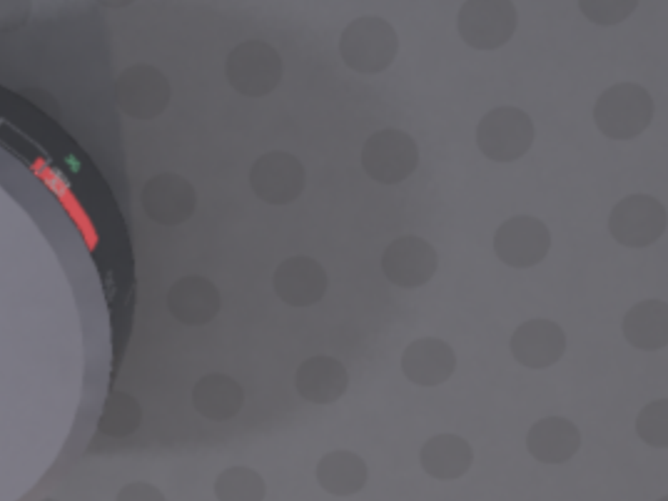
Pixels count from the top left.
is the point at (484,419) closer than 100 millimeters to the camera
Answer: no
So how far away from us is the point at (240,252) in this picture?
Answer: 220 millimeters
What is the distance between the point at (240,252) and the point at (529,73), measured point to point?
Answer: 63 millimeters
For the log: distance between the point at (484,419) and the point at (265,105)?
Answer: 76 millimeters
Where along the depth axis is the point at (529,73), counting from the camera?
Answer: 209 millimeters
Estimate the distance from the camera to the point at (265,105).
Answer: 210 millimeters
